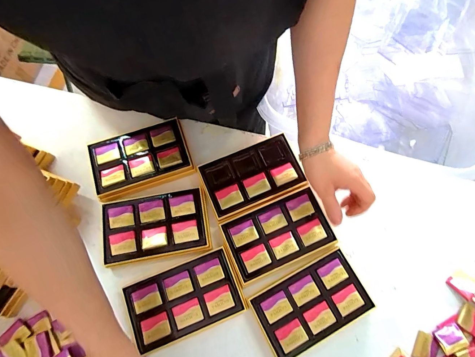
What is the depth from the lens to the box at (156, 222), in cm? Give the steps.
Edges: (102, 236), (207, 218)
True span parallel to the image plane ≈ 17.0 cm
Apparent span = √((207 − 102)² + (236 − 218)²) = 107 px
Focal length ≈ 290 px
Distance from the camera = focal length × true span / apparent span = 290 × 17.0 / 107 = 46.1 cm
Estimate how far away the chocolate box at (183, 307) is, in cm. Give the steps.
Edges: (130, 324), (236, 279)
True span parallel to the image plane ≈ 17.0 cm
Apparent span = √((236 − 130)² + (324 − 279)²) = 115 px
Distance from the camera = focal length × true span / apparent span = 290 × 17.0 / 115 = 42.9 cm
